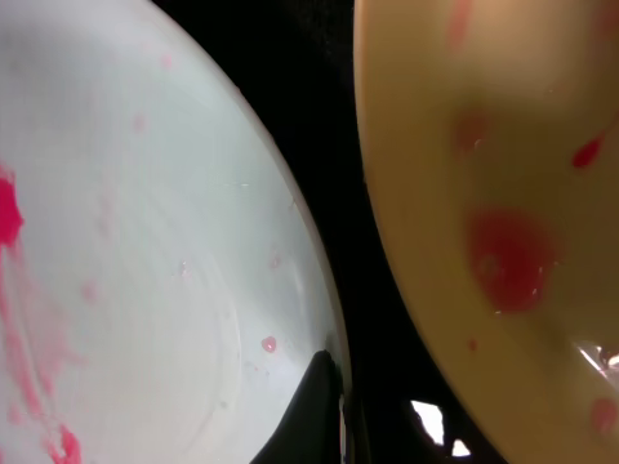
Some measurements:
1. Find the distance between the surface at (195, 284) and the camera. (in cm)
~10.9 cm.
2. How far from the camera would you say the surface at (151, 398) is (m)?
~0.123 m.
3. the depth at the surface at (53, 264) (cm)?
~12.3 cm.
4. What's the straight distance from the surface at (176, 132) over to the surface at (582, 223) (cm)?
~9.0 cm.
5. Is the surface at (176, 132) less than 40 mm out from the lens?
No.
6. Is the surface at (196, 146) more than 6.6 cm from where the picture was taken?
Yes.
